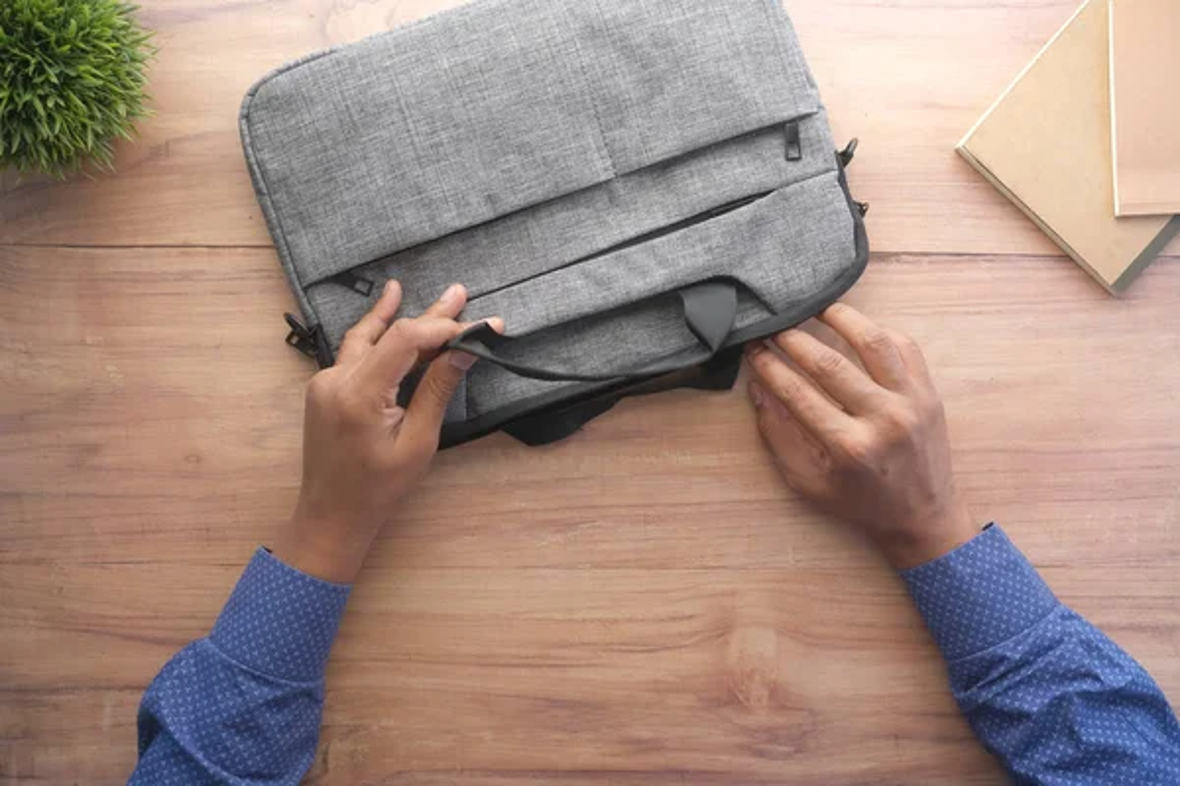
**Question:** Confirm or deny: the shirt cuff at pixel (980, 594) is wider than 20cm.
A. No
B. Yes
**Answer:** A. No

